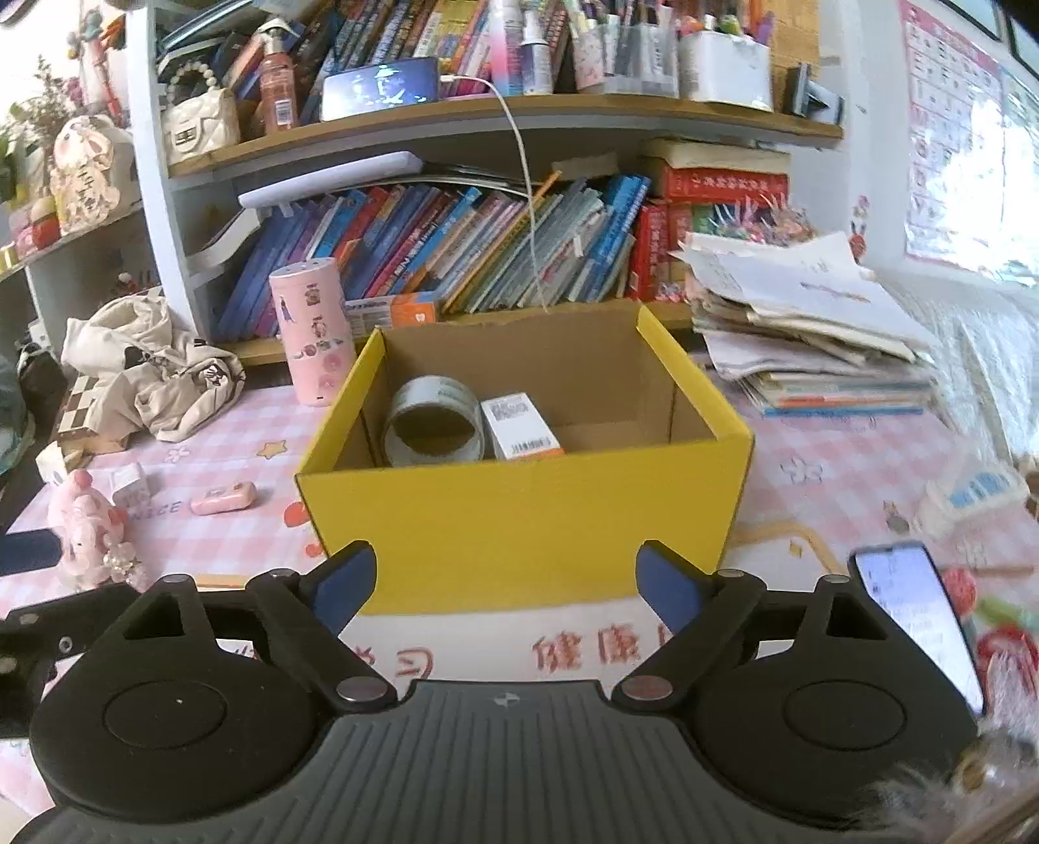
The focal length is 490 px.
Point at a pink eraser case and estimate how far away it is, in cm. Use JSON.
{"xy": [222, 499], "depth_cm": 38.5}
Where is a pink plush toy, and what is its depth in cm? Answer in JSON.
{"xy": [88, 525], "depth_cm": 29.2}
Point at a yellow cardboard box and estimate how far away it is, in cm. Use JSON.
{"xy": [520, 512], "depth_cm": 24.7}
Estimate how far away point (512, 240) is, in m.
0.61
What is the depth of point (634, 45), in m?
0.41
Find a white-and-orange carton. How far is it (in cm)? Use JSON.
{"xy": [520, 424], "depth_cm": 37.5}
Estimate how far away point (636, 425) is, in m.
0.46
